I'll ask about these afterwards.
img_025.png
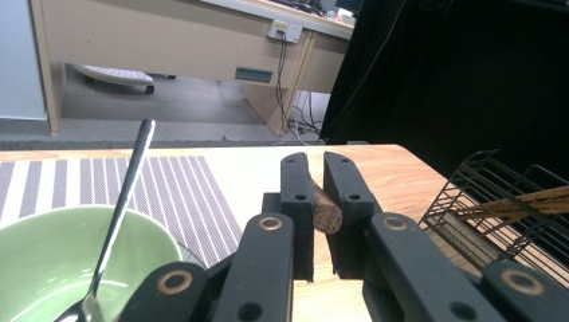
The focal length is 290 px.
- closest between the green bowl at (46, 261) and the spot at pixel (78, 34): The green bowl at (46, 261)
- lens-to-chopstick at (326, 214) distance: 8.1 cm
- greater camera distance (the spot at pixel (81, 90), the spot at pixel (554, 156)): The spot at pixel (81, 90)
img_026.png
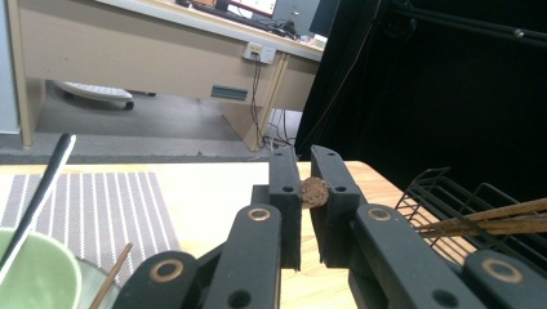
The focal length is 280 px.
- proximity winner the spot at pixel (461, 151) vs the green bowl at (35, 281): The green bowl at (35, 281)
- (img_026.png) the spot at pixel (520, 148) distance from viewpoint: 100.3 cm
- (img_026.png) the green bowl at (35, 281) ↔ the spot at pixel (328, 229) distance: 21.9 cm
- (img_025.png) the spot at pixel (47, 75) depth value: 114.0 cm
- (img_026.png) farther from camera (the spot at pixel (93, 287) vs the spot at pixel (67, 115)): The spot at pixel (67, 115)
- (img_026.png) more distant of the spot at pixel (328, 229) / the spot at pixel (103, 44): The spot at pixel (103, 44)
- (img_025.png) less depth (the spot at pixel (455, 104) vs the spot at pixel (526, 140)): The spot at pixel (526, 140)
